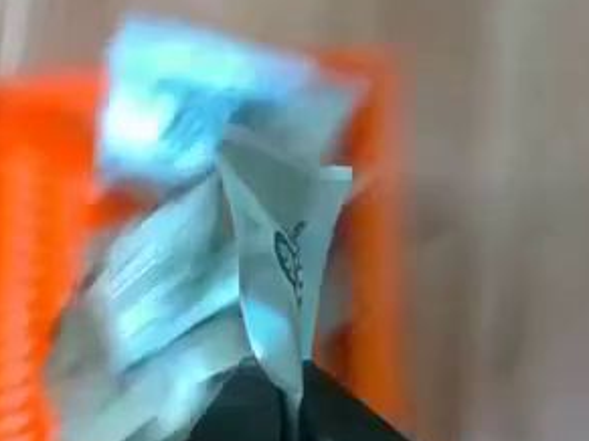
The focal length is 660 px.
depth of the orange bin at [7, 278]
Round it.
19 cm
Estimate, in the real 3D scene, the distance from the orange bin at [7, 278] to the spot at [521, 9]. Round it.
19 cm
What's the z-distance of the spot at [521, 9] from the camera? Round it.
23 cm
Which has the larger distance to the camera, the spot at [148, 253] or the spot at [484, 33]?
the spot at [484, 33]
